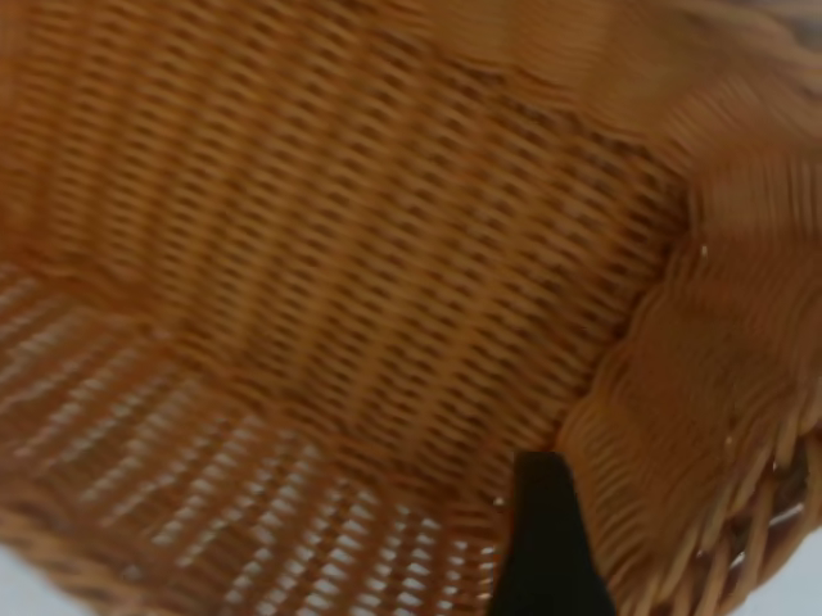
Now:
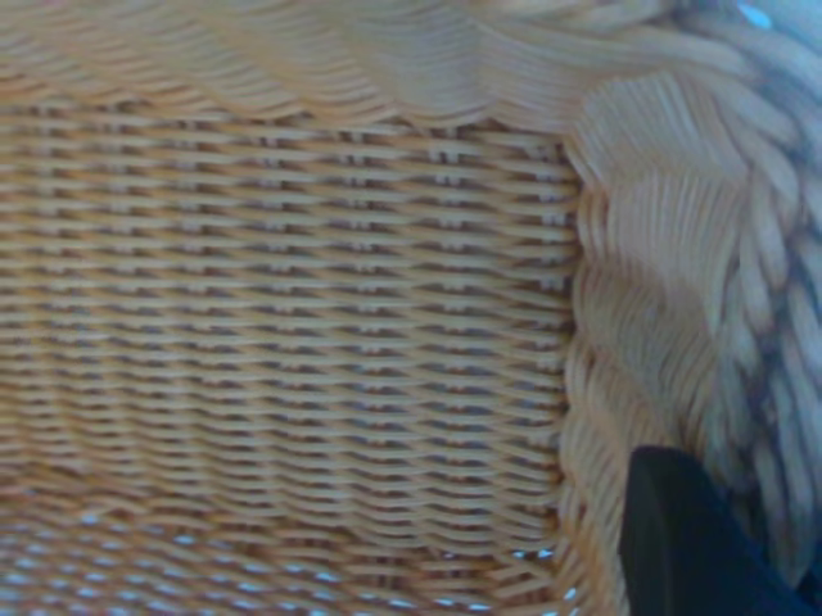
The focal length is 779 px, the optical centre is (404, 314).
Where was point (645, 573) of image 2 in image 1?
on the gripper
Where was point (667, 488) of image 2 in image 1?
on the gripper
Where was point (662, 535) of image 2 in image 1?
on the gripper
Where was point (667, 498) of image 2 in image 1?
on the gripper
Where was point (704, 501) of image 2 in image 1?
on the gripper
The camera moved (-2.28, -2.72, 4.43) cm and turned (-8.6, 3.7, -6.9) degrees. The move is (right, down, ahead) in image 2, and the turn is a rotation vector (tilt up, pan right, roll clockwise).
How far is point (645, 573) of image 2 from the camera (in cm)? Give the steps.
In image 1: it moves with the camera, so can't triangulate
Depth by eye ≈ 10.9 cm
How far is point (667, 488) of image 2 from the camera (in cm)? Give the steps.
In image 1: it moves with the camera, so can't triangulate
Depth by eye ≈ 10.9 cm
